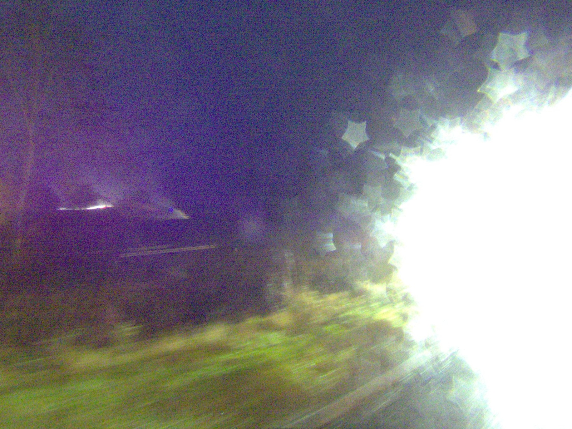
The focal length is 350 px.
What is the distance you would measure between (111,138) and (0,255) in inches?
349

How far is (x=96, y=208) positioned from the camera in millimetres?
22911

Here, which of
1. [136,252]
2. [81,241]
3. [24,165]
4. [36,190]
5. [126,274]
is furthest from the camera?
[81,241]

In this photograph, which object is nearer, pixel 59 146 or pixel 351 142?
pixel 351 142

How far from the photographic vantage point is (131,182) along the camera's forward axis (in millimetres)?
23539

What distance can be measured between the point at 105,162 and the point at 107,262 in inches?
488

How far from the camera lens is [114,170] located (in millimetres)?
24928

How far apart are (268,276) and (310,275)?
157 inches

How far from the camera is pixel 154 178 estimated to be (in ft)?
77.7

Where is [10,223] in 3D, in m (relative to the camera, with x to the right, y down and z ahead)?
(-13.20, 0.43, 16.95)

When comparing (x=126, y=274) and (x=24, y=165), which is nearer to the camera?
(x=24, y=165)

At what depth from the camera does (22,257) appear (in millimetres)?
18138

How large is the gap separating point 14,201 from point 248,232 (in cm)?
5186

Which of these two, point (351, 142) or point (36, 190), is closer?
point (351, 142)

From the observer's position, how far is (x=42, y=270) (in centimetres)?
2124

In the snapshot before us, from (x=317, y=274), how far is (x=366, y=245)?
829 cm

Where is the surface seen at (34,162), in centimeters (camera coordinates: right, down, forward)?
(-1449, -290, 2035)

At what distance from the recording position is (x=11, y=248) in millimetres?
18022

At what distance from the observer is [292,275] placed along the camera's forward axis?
21539 millimetres

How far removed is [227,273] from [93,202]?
384 inches

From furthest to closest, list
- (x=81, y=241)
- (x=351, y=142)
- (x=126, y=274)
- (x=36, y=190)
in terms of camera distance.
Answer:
(x=81, y=241)
(x=126, y=274)
(x=36, y=190)
(x=351, y=142)

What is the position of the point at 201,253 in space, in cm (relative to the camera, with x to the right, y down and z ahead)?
(-853, 380, 3575)

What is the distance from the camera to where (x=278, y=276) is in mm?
20236
